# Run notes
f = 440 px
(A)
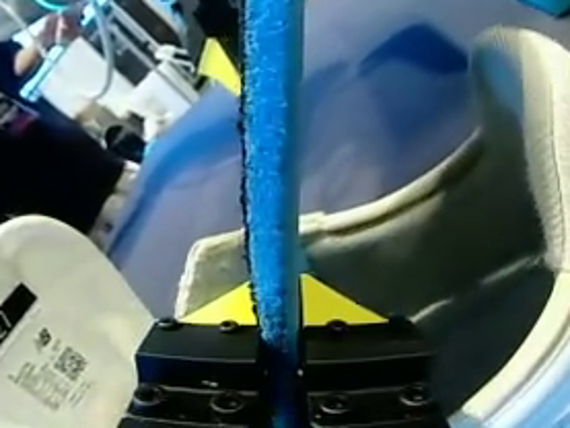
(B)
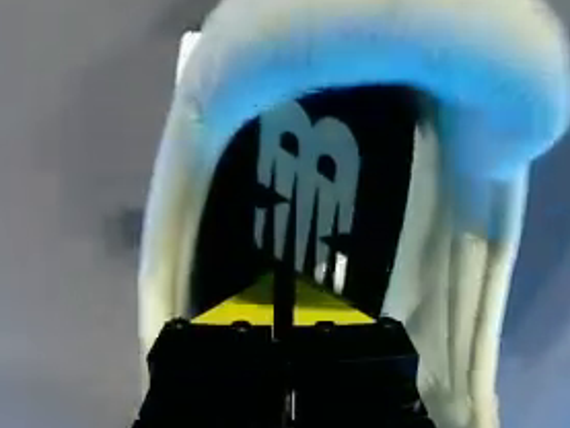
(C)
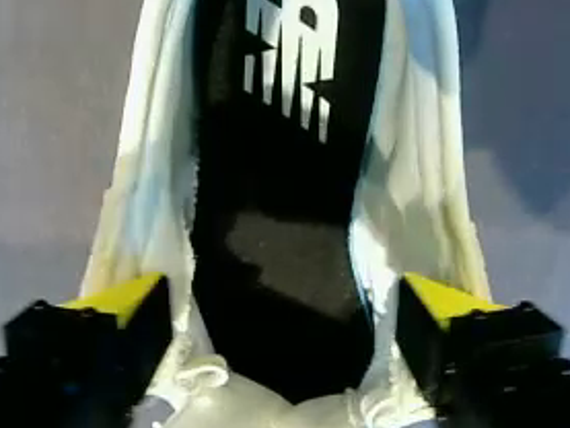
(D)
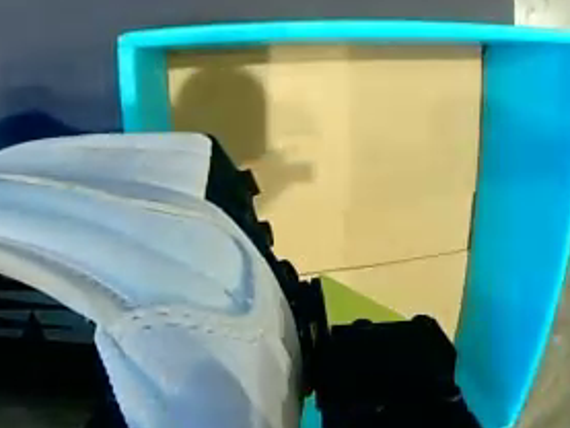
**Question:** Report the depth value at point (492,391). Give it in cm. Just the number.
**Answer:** 39.2

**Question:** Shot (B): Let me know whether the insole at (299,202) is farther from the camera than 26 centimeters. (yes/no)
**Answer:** no

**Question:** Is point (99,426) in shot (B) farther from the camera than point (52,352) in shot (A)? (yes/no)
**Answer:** yes

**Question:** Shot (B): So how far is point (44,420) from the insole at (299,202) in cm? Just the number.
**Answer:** 19.1

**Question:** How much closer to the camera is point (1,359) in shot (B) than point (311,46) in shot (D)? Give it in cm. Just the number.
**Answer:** 15.6

